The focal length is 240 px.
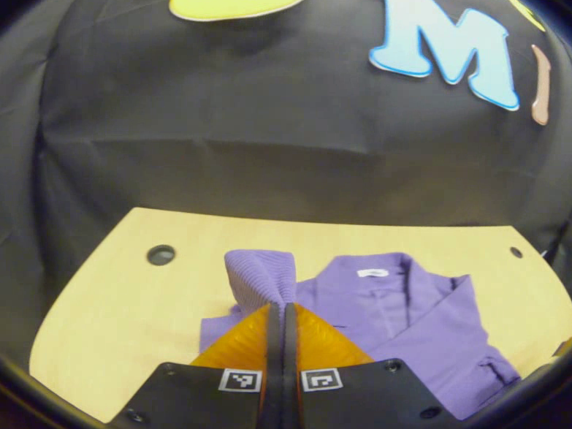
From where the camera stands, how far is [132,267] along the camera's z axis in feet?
1.129

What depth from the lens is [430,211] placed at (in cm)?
50.5

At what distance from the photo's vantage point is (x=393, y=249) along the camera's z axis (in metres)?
0.453

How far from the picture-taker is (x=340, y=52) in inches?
12.77

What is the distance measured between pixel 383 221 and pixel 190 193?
0.453 metres

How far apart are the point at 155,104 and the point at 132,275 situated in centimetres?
38.1

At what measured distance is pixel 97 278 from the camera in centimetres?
29.9

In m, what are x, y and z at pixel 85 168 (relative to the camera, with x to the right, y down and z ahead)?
(-0.553, -0.133, 0.458)

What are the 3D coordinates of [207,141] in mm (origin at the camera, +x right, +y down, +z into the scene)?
(-153, -161, 419)

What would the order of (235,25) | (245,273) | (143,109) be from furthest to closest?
(143,109), (235,25), (245,273)

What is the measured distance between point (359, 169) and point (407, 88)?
215 millimetres

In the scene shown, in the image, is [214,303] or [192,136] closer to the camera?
[214,303]

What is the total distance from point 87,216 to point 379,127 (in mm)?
852

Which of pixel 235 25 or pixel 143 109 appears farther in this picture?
pixel 143 109

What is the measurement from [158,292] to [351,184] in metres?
0.429

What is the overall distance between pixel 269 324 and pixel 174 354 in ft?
0.724

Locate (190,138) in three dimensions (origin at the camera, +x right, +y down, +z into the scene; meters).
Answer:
(-0.191, -0.170, 0.416)

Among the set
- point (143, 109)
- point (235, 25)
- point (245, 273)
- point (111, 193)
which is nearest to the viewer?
point (245, 273)

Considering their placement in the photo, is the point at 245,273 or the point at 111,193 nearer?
the point at 245,273

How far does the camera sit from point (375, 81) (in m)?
0.349

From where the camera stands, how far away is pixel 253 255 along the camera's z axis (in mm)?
189

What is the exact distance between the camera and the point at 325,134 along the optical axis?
412mm

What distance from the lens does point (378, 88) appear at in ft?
1.168
